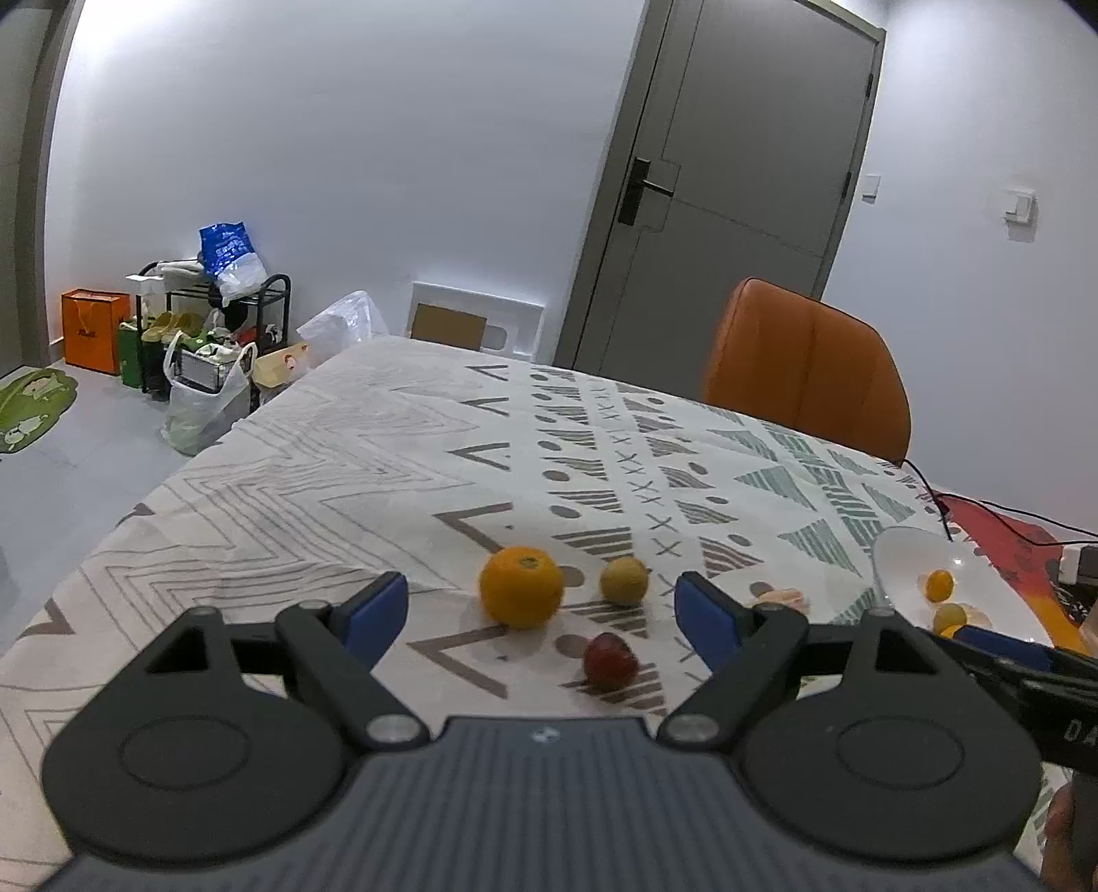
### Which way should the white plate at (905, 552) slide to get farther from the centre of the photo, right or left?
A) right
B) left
A

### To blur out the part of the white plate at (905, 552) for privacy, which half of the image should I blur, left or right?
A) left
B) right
B

